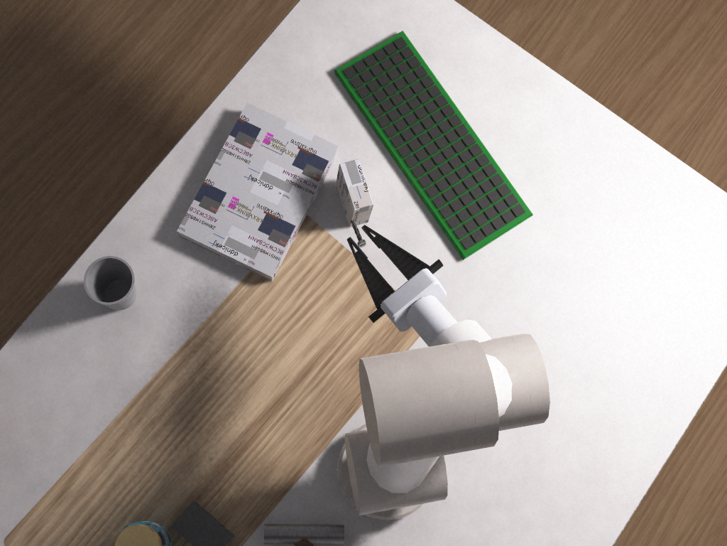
The distance between the lens and the book at pixel x=258, y=192 is 143 cm.
The estimated depth of the hammer at pixel x=304, y=534 from the camera is 132 cm.
As far as I can tell, the keyboard at pixel x=433, y=144 is 148 cm from the camera.
The real-world distance between the box at pixel x=354, y=193 and the book at pixel x=258, y=192 is approximately 15 cm.
A straight line from the keyboard at pixel x=433, y=144 to the hammer at pixel x=304, y=534 would be 61 cm long.
Between the spot at pixel x=270, y=192 and the spot at pixel x=192, y=107, the object deeper in the scene is the spot at pixel x=192, y=107.
